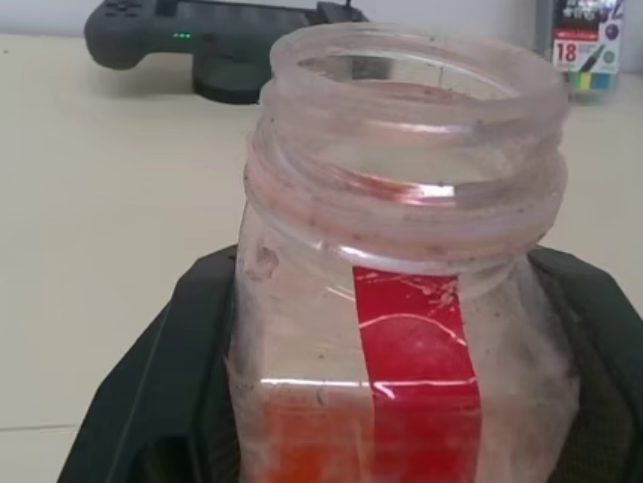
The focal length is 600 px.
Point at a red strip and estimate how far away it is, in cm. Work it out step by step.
Location: (423, 378)
Edge pixels: (375, 416), (479, 410)
Size in the image = sqrt((479 - 375)**2 + (416 - 410)**2) = 104 px
Physical size ~ 1.1 cm
Distance from the camera = focal length * physical size / size in the image = 600 * 1.1 / 104 = 6.3 cm
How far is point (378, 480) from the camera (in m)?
0.066
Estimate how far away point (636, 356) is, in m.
0.066
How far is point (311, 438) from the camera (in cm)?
6.4
